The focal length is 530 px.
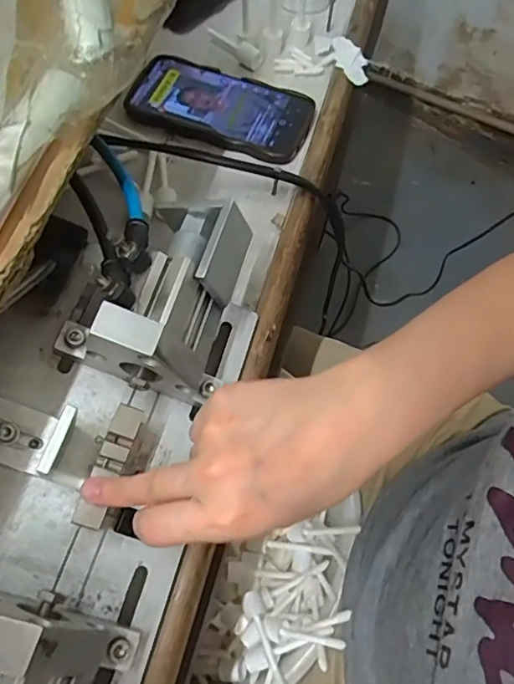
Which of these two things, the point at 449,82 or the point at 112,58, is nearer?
the point at 112,58

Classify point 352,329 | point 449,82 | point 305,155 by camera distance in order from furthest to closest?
1. point 449,82
2. point 352,329
3. point 305,155

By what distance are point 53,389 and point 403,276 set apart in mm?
1123

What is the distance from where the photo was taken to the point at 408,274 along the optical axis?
1326 mm

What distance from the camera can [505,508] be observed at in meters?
0.239

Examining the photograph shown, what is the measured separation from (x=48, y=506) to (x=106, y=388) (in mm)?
78

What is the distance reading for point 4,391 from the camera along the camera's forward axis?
316mm

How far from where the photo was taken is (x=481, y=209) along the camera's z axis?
1.471 m

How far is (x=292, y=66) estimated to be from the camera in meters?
0.525

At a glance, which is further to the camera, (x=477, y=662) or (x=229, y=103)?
(x=229, y=103)

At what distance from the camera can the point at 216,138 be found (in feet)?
1.557

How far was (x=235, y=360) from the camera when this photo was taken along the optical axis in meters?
0.376

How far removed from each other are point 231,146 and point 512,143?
1.230 metres

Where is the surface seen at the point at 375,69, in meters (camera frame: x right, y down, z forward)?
(0.343, -0.789, 1.520)

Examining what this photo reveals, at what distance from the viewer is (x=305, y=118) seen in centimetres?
48.8

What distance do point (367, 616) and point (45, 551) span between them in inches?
9.06

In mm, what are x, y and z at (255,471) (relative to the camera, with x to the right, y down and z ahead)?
(-1, 57, 229)

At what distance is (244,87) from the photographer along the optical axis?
50.2cm

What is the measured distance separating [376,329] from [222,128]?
0.782 m

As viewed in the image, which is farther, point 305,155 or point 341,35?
point 341,35

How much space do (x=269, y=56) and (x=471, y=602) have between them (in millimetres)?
504

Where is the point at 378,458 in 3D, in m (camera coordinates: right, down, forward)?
(0.057, 0.054, 0.244)

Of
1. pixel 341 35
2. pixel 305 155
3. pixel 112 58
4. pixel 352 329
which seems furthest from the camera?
pixel 352 329
